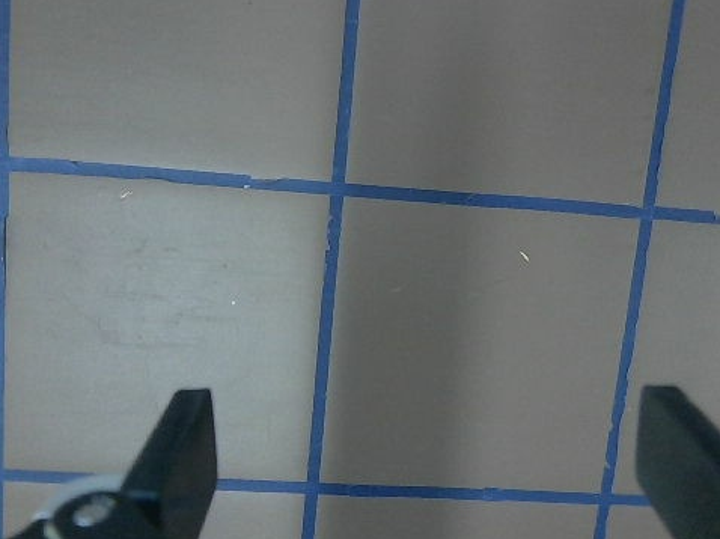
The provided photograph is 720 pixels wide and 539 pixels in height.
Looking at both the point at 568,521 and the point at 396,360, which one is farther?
the point at 568,521

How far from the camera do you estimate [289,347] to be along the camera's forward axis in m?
0.546

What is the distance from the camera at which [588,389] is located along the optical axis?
0.568 m

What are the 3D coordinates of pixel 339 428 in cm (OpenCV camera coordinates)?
(-1.6, 12.5, 56.2)

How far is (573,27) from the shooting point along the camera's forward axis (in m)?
0.508

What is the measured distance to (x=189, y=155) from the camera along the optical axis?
512 millimetres

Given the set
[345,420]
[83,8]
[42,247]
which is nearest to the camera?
[83,8]

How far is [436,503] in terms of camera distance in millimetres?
581

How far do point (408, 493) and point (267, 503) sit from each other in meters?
0.113

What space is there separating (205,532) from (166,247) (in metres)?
0.231

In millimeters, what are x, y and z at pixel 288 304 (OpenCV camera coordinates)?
(-54, 27, 539)

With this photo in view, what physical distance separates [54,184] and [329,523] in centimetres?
33.7

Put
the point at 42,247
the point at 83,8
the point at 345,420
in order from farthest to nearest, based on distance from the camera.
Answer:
the point at 345,420, the point at 42,247, the point at 83,8

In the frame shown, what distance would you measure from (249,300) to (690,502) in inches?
17.30

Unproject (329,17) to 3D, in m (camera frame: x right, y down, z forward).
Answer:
(-0.022, -0.181, 0.497)

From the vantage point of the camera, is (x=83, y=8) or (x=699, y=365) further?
(x=699, y=365)

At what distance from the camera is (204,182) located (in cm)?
51.6

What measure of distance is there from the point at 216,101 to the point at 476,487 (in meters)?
0.366

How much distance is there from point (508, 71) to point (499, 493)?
336 mm

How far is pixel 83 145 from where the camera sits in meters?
0.506

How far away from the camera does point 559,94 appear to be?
51.7 cm

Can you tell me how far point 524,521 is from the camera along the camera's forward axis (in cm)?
58.9

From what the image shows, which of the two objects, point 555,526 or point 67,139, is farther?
point 555,526
